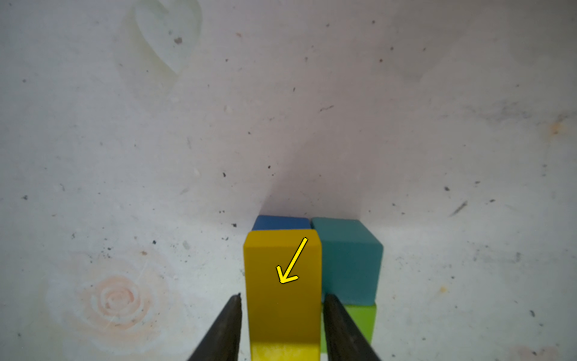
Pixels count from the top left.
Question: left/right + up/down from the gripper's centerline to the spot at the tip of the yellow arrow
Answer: Relative to where the gripper currently aims, the spot at the tip of the yellow arrow lies 0.00 metres to the right and 0.02 metres up.

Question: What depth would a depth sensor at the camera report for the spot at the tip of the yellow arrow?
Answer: The camera is separated from the spot at the tip of the yellow arrow by 0.08 metres.

